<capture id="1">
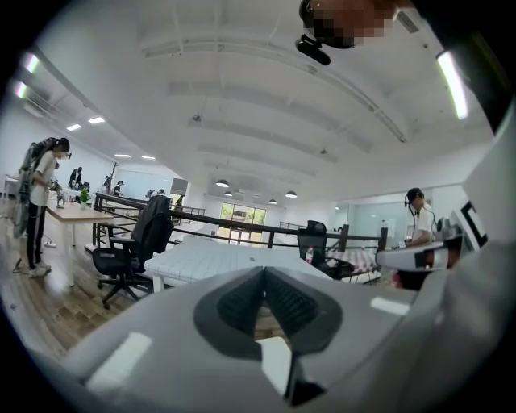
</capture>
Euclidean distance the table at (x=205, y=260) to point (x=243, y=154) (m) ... 4.23
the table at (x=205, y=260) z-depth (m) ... 0.76
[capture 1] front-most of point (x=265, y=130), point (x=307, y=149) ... point (x=265, y=130)
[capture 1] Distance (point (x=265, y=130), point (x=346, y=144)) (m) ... 2.41
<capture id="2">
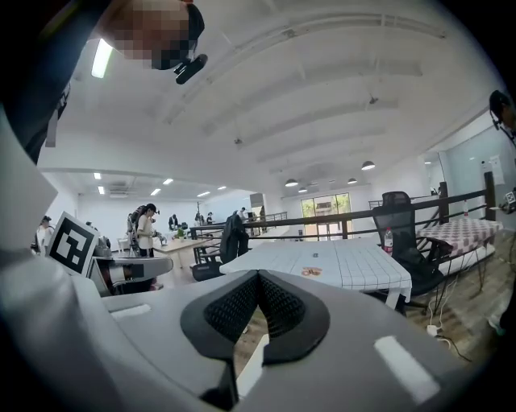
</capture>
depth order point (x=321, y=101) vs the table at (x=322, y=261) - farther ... point (x=321, y=101)
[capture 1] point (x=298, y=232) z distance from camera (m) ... 1.47
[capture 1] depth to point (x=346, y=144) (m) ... 2.87
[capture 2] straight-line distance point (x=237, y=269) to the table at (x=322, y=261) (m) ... 0.60
